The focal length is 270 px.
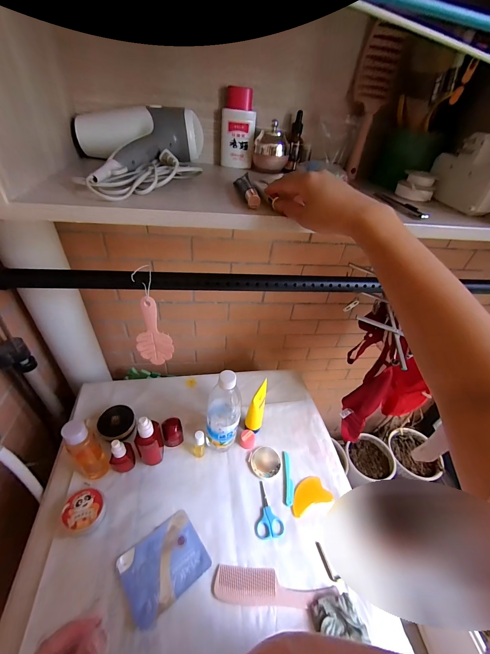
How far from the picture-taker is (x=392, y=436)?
4.560ft

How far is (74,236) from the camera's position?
66.2cm

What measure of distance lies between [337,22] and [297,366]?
3.008 ft

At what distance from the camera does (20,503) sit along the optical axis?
25.90 inches

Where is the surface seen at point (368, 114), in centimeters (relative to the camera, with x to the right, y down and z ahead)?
(23.1, -39.8, 50.9)

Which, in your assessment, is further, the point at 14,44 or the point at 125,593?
the point at 125,593

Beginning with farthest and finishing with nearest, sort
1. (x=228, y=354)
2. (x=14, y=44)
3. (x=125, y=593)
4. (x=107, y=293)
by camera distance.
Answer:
(x=228, y=354) > (x=107, y=293) > (x=125, y=593) > (x=14, y=44)

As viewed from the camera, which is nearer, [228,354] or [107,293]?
[107,293]

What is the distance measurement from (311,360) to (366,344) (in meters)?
0.238

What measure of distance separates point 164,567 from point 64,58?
84.5 centimetres

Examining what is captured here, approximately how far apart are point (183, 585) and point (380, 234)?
589 millimetres

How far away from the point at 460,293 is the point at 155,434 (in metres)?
0.514

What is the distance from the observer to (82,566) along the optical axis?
0.453m

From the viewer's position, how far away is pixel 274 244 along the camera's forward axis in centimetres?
73.1

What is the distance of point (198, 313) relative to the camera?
86.2cm

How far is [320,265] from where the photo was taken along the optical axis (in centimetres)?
77.8

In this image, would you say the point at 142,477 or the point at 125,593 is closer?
the point at 125,593

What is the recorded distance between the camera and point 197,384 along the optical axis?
2.442ft

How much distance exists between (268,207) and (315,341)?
71.2cm

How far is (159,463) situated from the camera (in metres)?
0.582

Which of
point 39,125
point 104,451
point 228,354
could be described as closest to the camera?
point 39,125

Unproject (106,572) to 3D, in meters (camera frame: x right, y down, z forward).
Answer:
(-0.229, 0.407, 0.451)

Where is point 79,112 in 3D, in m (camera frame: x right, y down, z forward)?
(-0.295, -0.381, 0.484)
